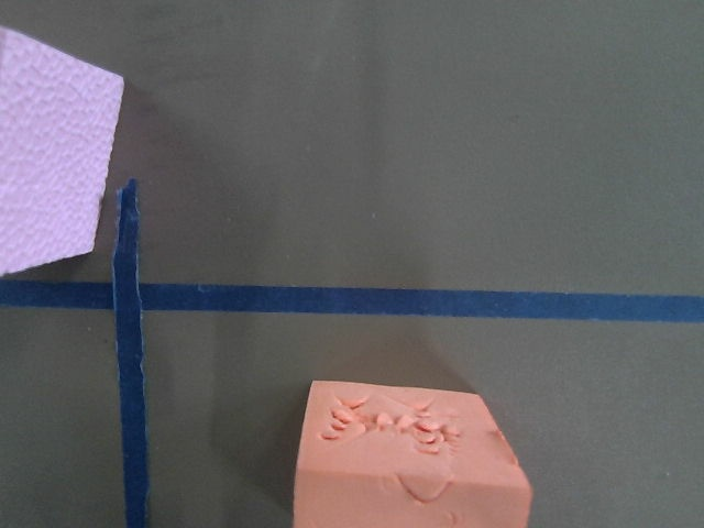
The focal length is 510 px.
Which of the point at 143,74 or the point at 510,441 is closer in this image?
the point at 143,74

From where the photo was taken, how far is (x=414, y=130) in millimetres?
172

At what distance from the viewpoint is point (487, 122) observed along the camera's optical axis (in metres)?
0.17

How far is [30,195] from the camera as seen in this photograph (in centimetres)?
13.2

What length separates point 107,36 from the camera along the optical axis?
16.6 centimetres

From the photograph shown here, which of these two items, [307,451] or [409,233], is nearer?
[307,451]

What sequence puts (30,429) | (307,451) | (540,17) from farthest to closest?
(30,429)
(540,17)
(307,451)

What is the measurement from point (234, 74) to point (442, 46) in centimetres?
6.9

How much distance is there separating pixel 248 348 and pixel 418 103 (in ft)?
0.34

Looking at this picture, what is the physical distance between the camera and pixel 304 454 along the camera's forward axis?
135mm

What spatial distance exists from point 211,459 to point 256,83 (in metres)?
0.14

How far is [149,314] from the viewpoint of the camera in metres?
0.18

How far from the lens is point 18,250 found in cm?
13.3

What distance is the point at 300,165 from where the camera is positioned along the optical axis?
174 mm

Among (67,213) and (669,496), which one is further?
(669,496)

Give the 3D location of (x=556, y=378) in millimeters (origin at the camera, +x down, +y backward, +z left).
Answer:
(41, -186, -75)

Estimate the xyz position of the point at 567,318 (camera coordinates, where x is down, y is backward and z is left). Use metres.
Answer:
(0.019, -0.183, -0.077)

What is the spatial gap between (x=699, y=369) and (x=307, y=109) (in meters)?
0.17

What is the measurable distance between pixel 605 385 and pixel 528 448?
0.120 feet

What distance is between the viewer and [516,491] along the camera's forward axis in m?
0.13

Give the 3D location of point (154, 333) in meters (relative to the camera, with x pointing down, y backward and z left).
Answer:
(0.024, -0.182, 0.071)

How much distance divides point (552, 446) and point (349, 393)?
0.08m

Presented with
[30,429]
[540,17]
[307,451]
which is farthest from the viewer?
[30,429]
